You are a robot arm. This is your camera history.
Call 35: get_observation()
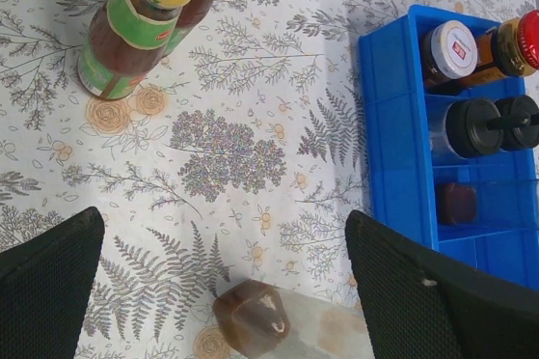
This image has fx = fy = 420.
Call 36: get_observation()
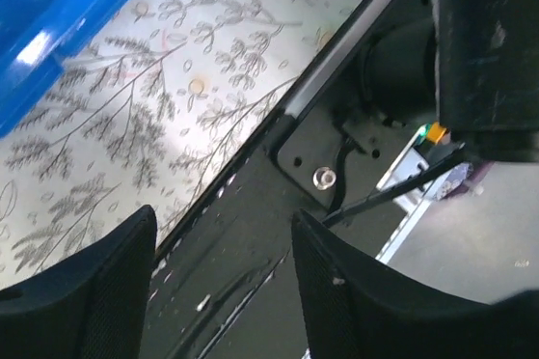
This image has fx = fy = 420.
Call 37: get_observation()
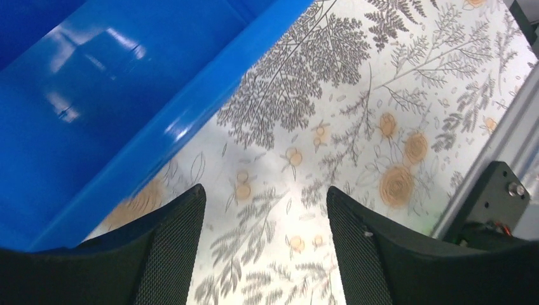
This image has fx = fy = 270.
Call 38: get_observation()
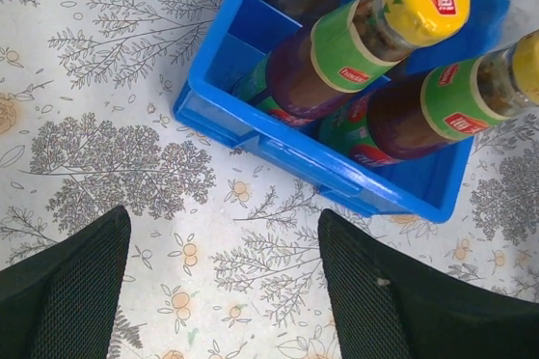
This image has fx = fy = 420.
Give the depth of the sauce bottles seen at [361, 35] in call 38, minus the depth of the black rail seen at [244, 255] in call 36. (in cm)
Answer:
-7.9
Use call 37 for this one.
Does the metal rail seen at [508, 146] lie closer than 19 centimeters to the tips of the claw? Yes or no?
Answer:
No.
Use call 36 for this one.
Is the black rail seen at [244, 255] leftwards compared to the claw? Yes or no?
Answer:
No.
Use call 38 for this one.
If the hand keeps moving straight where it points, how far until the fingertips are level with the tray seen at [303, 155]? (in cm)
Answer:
8.2
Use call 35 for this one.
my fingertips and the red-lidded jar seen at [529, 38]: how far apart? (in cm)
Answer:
44.6
